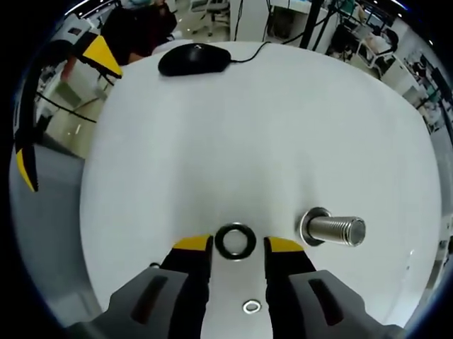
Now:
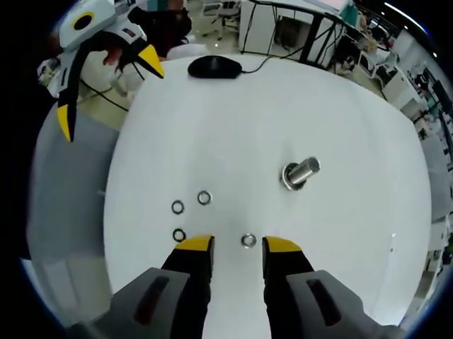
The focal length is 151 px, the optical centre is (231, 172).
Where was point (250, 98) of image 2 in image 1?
[244, 96]
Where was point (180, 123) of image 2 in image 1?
[151, 140]
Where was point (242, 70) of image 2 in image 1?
[232, 60]
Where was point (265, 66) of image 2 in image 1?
[261, 53]
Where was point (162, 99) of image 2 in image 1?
[131, 108]
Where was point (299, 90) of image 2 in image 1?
[308, 82]
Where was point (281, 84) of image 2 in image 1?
[285, 74]
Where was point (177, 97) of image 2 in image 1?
[148, 103]
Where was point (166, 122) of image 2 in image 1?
[134, 140]
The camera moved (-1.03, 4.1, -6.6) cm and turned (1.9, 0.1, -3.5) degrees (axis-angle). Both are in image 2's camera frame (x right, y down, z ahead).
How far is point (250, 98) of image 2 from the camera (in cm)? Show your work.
In image 1: (244, 96)
Lens distortion: too large to triangulate
Depth by eye ≈ 23.7 cm
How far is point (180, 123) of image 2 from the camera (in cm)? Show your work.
In image 1: (151, 140)
Lens distortion: too large to triangulate
Depth by eye ≈ 22.1 cm
